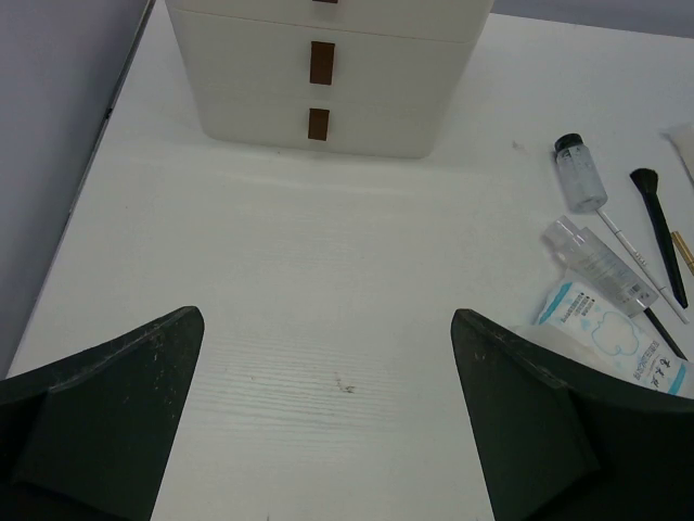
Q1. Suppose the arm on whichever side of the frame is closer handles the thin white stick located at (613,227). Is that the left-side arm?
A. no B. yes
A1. A.

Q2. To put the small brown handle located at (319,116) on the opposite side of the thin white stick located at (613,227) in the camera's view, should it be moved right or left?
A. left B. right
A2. B.

